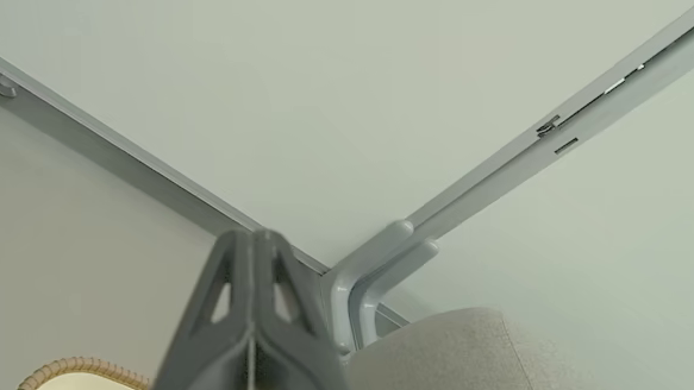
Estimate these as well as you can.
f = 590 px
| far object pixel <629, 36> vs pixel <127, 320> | Pixel <629, 36>. |
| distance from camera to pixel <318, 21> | 0.70m. |
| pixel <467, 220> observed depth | 0.94m. |
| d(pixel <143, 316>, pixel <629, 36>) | 0.68m. |
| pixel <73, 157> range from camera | 0.76m. |
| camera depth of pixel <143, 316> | 0.68m. |
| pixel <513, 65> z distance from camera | 0.78m. |
